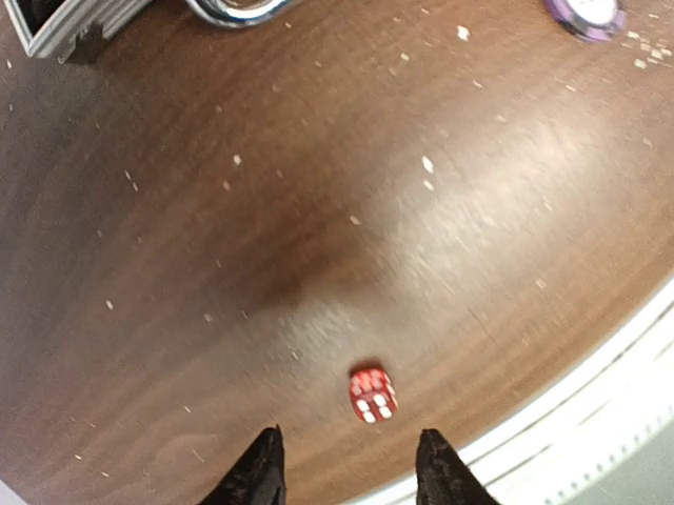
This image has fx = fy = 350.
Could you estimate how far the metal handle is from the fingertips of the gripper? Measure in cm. approx. 14.0 cm
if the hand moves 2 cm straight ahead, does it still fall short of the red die yes
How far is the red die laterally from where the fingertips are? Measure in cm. right by 0.9 cm
